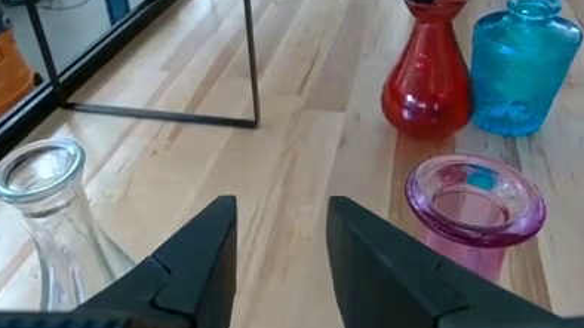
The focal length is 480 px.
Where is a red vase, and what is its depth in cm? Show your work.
Position in the image: (427, 91)
Edge pixels: (422, 3), (428, 138)
Span in the image = √((428 - 422)² + (138 - 3)²) = 135 px
Real span ≈ 10.2 cm
Distance from the camera = focal length × real span / span in the image = 480 × 10.2 / 135 = 36.3 cm
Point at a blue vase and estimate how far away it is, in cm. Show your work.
Position in the image: (526, 40)
Edge pixels: (473, 42), (561, 83)
Span in the image = √((561 - 473)² + (83 - 42)²) = 97 px
Real span ≈ 6.8 cm
Distance from the camera = focal length × real span / span in the image = 480 × 6.8 / 97 = 33.6 cm
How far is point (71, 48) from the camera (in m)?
2.69
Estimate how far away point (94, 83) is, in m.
0.51
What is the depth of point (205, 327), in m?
0.07
